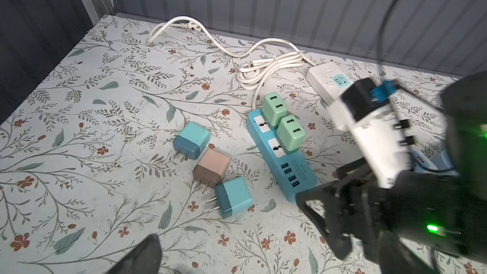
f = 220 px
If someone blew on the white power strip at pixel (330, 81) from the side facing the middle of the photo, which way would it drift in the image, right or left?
Right

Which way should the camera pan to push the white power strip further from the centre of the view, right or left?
Left

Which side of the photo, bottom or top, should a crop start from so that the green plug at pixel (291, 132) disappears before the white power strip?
Bottom

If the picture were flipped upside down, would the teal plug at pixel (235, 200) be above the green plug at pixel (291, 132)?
Yes

